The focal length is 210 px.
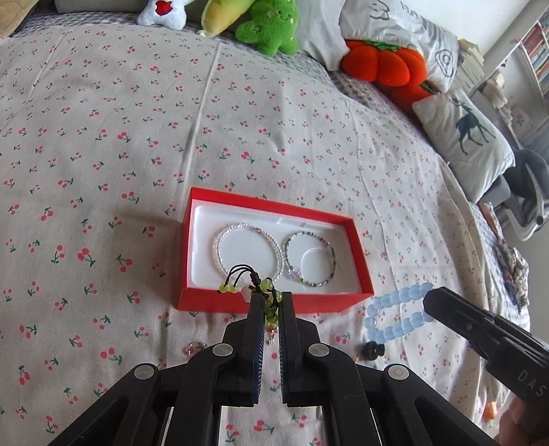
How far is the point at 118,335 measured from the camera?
0.538 ft

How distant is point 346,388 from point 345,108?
0.550 metres

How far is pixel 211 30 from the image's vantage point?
1.423 ft

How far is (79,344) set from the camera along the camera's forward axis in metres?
0.142

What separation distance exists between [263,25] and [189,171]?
18.08 inches

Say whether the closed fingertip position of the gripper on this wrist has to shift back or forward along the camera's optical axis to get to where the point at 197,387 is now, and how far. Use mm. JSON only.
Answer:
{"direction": "back", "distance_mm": 68}

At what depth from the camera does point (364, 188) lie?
0.440 m

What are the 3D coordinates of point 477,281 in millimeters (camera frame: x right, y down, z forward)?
(418, 105, 381)

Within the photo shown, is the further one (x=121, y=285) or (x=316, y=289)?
(x=316, y=289)

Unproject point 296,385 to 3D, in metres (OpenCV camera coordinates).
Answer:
(0.007, 0.049, 0.068)

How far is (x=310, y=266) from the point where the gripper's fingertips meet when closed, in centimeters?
12.4

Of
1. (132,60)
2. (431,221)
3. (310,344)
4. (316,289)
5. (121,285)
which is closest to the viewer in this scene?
(310,344)

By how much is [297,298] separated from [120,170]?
0.741ft

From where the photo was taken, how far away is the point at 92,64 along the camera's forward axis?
0.811 feet

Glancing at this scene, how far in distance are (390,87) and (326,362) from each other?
92.6 cm

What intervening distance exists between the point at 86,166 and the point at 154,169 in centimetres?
8.3

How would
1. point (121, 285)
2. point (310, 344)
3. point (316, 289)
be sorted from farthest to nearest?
point (316, 289) > point (121, 285) > point (310, 344)

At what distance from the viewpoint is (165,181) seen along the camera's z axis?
0.250m

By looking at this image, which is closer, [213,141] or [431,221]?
[213,141]

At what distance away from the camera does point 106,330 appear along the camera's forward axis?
0.160 metres

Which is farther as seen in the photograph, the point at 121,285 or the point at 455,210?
the point at 455,210

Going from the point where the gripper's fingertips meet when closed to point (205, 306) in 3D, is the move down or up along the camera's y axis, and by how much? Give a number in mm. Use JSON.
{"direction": "down", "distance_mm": 30}

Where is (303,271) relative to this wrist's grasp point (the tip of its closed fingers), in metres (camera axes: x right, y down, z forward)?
(0.029, 0.006, 0.113)

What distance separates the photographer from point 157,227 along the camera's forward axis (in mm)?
227

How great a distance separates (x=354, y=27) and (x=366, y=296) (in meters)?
0.856

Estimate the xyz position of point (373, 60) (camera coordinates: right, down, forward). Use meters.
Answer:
(0.313, -0.543, 0.618)

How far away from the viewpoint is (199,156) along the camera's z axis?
28.6 centimetres
